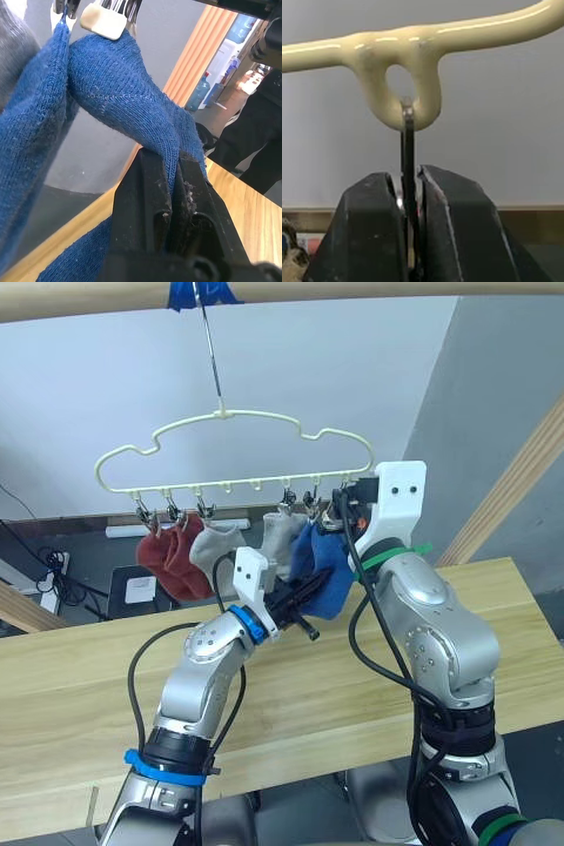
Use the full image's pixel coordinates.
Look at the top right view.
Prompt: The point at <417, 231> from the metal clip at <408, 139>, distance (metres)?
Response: I get 0.025 m.

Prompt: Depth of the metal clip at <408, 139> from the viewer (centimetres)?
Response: Roughly 11.4 cm.

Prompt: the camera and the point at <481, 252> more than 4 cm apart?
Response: yes

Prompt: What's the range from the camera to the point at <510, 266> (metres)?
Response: Depth: 0.073 m.

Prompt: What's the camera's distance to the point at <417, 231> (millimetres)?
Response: Maybe 95 mm.

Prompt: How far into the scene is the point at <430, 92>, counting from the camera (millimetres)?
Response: Approximately 122 mm.

